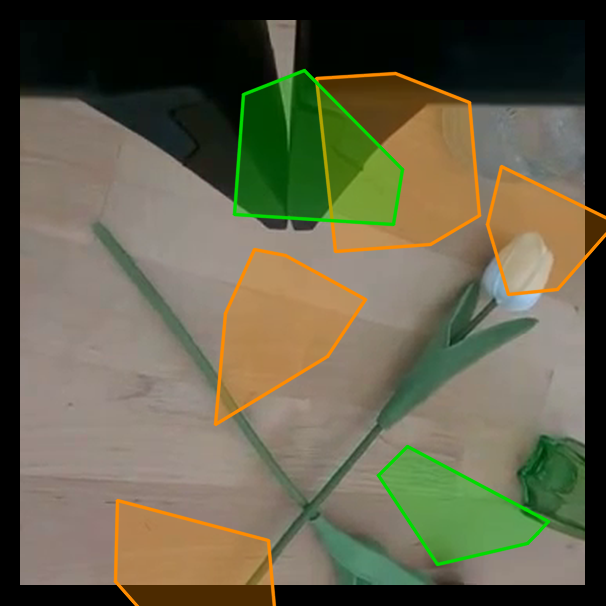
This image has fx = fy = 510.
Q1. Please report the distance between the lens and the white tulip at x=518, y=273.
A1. 28.2 cm.

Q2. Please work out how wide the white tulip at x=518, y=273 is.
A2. 4.4 cm.

